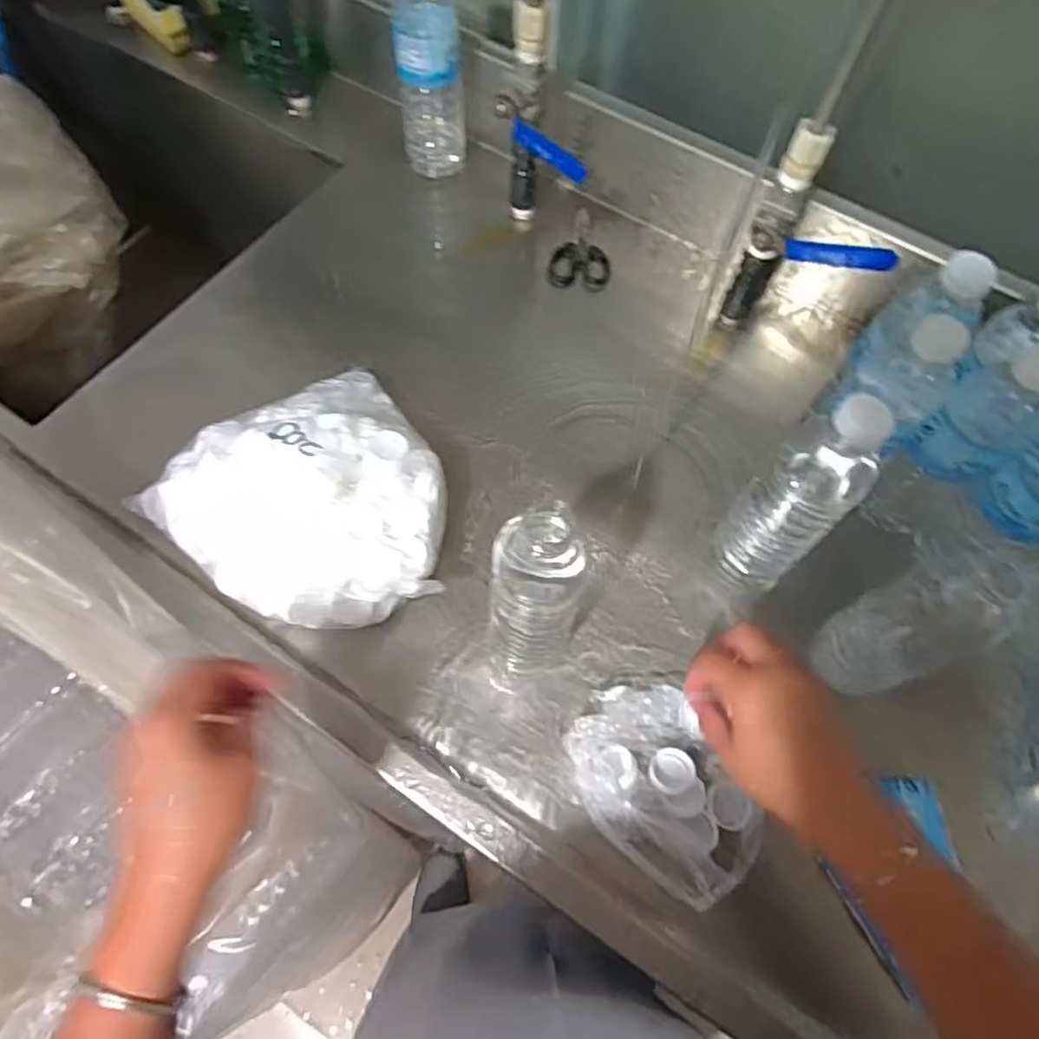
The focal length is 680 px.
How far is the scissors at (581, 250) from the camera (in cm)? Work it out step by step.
Edge pixels: (586, 209), (586, 288)
Actual span across the line of sight ≈ 8.4 cm
Span in pixels = 288 − 209 = 79 px
Distance from the camera = focal length × actual span ÷ span in pixels = 680 × 8.4 ÷ 79 = 72.3 cm
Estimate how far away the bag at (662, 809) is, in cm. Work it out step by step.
Edge pixels: (594, 692), (727, 894)
Actual span across the line of sight ≈ 17.2 cm
Span in pixels = √((727 − 594)² + (894 − 692)²) = 242 px
Distance from the camera = focal length × actual span ÷ span in pixels = 680 × 17.2 ÷ 242 = 48.3 cm
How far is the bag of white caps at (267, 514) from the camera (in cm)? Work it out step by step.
Edge pixels: (127, 500), (446, 498)
Actual span across the line of sight ≈ 24.9 cm
Span in pixels = √((446 − 127)² + (500 − 498)²) = 319 px
Distance from the camera = focal length × actual span ÷ span in pixels = 680 × 24.9 ÷ 319 = 53.1 cm
